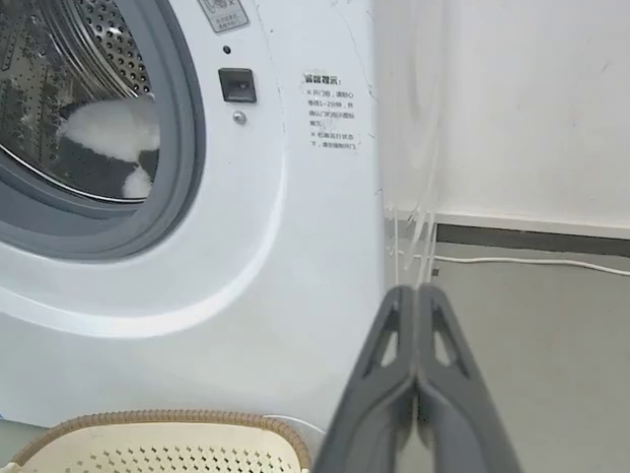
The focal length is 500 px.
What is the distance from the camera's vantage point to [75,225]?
512mm

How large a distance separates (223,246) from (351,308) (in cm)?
11.9

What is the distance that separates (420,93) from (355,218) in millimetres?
211

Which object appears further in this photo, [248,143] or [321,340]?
[321,340]

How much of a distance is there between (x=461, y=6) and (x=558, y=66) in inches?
6.85

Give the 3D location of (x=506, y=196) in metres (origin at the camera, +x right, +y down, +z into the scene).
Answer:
(0.345, -0.076, 0.858)

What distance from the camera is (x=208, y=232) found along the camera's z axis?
1.414ft

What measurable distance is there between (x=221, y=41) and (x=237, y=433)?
1.235 feet

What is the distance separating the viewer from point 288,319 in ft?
1.411

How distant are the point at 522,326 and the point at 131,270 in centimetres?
58.7

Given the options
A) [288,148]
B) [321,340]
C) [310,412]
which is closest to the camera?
[288,148]

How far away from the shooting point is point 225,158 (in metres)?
0.385

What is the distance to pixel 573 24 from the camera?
27.06 inches

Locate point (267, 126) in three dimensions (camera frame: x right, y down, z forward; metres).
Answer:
(-0.031, -0.076, 0.355)

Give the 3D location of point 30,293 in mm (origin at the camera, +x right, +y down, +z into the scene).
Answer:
(-286, 60, 553)

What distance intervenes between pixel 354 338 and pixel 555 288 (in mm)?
559

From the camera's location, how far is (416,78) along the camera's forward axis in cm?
45.8

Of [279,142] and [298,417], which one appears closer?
[279,142]

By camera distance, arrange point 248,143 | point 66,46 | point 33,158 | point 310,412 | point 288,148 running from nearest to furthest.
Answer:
point 288,148
point 248,143
point 310,412
point 33,158
point 66,46

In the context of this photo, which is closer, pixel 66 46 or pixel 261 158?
pixel 261 158

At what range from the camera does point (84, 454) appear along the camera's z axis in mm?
554

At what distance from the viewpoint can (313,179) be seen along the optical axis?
1.134ft

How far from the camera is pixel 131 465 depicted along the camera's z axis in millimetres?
568
